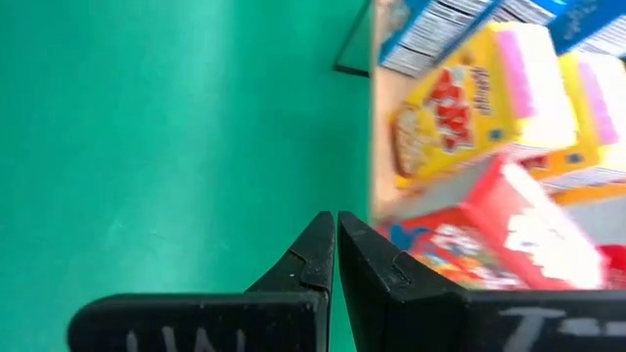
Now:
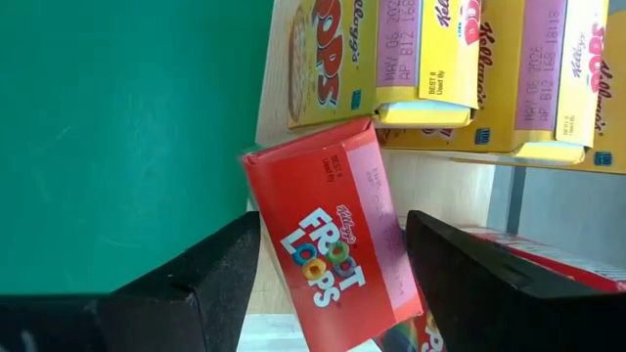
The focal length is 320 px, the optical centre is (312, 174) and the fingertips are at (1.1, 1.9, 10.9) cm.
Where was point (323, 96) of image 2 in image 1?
[451, 146]
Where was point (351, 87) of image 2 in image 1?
[486, 130]
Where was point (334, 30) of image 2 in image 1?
[457, 104]
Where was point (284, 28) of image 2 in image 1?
[381, 122]
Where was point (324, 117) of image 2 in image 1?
[456, 160]
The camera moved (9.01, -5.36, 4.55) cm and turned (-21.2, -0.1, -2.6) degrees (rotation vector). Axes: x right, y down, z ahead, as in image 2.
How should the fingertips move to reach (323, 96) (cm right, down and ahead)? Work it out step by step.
Match in image 1: (451, 146)
Lens distortion: small
Corrected for the turn = (451, 146) rotated by (21.2, 0.1, 2.6) degrees = (471, 24)
Parallax in x = 471 − 323 = 148 px
Pixels from centre = 471 − 312 = 159 px
Depth = (focal length × move right − pixels from centre × move ahead) / parallax = (320 × 9.01 − 159 × 4.55) / 148 = (2883.2 − 723.45) / 148 = 2159.75 / 148 = 14.6 cm
Right of the camera = (x − centre x) × depth / focal length = (323 − 312) × 14.6 / 320 = 0.5 cm
Down from the camera = (y − centre y) × depth / focal length = (96 − 174) × 14.6 / 320 = -3.6 cm
From the fingertips = (right, down, depth) − fingertips = (0.5, -3.6, 14.6) − (1.1, 1.9, 10.9) = (-0.6, -5.5, 3.7) cm
Would closing now pinch that exact spot? no
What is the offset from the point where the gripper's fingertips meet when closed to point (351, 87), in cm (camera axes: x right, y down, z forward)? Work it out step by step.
Match in image 1: (486, 130)
Lens distortion: small
Corrected for the turn = (486, 130) rotated by (21.2, 0.1, 2.6) degrees = (514, 6)
Parallax in x = 514 − 351 = 163 px
Pixels from centre = 514 − 312 = 202 px
Depth = (focal length × move right − pixels from centre × move ahead) / parallax = (320 × 9.01 − 202 × 4.55) / 163 = (2883.2 − 919.1) / 163 = 1964.1 / 163 = 12.0 cm
Right of the camera = (x − centre x) × depth / focal length = (351 − 312) × 12.0 / 320 = 1.5 cm
Down from the camera = (y − centre y) × depth / focal length = (87 − 174) × 12.0 / 320 = -3.3 cm
From the fingertips = (right, down, depth) − fingertips = (1.5, -3.3, 12.0) − (1.1, 1.9, 10.9) = (0.4, -5.2, 1.1) cm
Would closing now pinch that exact spot? no
